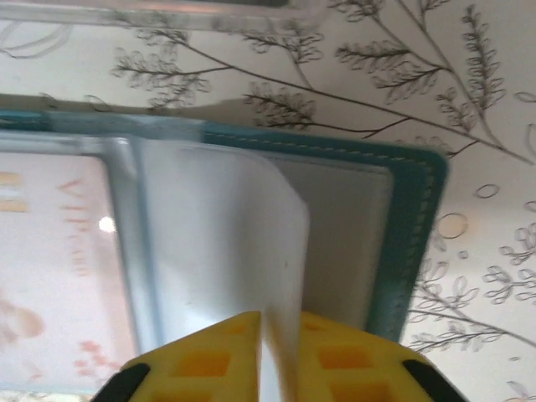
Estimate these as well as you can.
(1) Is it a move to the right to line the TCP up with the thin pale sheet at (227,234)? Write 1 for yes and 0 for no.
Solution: 0
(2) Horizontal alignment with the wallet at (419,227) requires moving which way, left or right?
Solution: right
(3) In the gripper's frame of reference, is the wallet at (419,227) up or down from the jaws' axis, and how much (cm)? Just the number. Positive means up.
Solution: 2.4
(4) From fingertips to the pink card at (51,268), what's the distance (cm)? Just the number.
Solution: 7.1
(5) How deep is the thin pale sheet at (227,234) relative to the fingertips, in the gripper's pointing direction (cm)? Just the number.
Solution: 1.3
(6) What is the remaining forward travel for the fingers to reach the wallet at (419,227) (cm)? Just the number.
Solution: 1.4
